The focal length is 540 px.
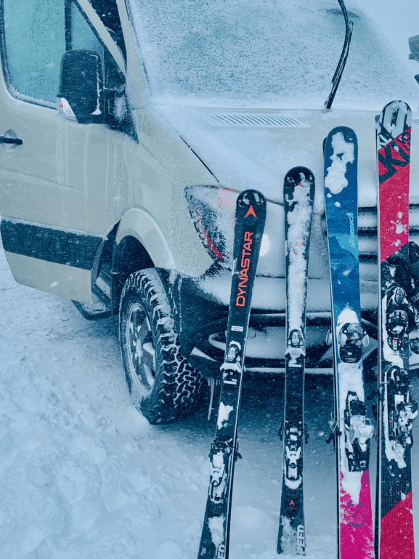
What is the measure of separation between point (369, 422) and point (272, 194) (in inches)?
35.7

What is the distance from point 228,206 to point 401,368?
88cm

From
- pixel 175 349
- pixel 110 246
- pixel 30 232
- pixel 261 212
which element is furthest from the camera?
pixel 30 232

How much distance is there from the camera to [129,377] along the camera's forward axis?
2903mm

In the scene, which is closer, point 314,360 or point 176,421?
point 314,360

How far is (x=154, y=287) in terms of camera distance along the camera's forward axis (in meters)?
2.53

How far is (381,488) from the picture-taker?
1.92m

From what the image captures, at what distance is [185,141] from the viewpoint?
7.35 feet

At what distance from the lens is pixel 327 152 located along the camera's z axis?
2162 millimetres

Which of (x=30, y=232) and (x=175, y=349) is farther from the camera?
(x=30, y=232)

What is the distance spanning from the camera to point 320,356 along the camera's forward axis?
2.11 meters

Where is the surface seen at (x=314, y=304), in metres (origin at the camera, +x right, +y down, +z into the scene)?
(0.41, 0.10, 2.11)

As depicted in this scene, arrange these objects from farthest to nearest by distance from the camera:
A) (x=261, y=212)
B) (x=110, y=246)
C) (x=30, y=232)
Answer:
(x=30, y=232) → (x=110, y=246) → (x=261, y=212)

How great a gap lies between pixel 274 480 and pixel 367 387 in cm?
60

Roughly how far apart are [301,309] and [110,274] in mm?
1578

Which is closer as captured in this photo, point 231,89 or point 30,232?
point 231,89

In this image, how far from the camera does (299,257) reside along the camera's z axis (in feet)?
6.66

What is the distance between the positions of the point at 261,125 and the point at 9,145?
2004 millimetres

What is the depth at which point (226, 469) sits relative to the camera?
1.92 meters

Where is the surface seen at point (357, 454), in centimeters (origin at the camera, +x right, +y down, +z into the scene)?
(52, 61, 190)

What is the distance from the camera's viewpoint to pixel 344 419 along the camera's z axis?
1948mm

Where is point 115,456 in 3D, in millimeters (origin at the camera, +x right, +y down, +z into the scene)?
(-426, 798, 2443)

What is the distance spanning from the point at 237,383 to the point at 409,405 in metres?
0.63
